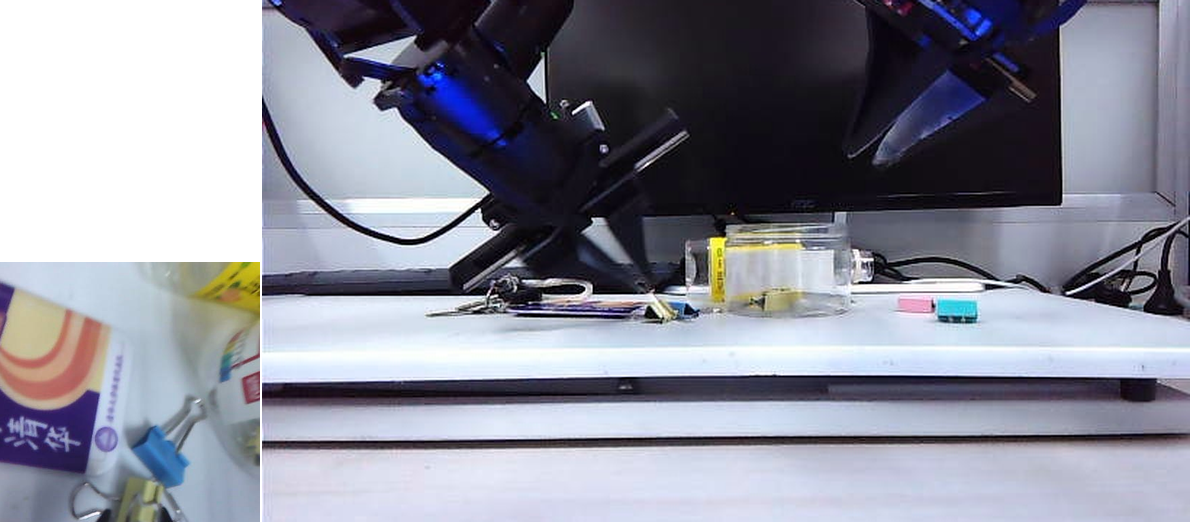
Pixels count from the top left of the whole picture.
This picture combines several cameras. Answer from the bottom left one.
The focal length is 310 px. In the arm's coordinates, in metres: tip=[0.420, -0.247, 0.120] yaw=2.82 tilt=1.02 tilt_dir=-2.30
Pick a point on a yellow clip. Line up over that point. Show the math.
Yellow clip: pixel (137, 513)
Going straight down, the gripper lands at: (93, 517)
Offset right in the picture ≈ 0.012 m
Offset up in the picture ≈ 0.002 m
Picture right, in the arm's axes = (cos(yaw), sin(yaw)) = (cos(2.82), sin(2.82)) = (-0.949, 0.316)
Picture up, in the arm's axes = (-sin(yaw), cos(yaw)) = (-0.316, -0.949)
Move = offset right × picture right + offset up × picture up = 0.012 × (-0.949, 0.316) + 0.002 × (-0.316, -0.949) = (-0.012, 0.002) m
Target = tip + move = (0.420, -0.247) + (-0.012, 0.002) = (0.408, -0.245) m
Length of the move = √((-0.012)² + 0.002²) = 0.012 m
Lined up before moving (within 0.02 m)? 0.012 < 0.02, so yes
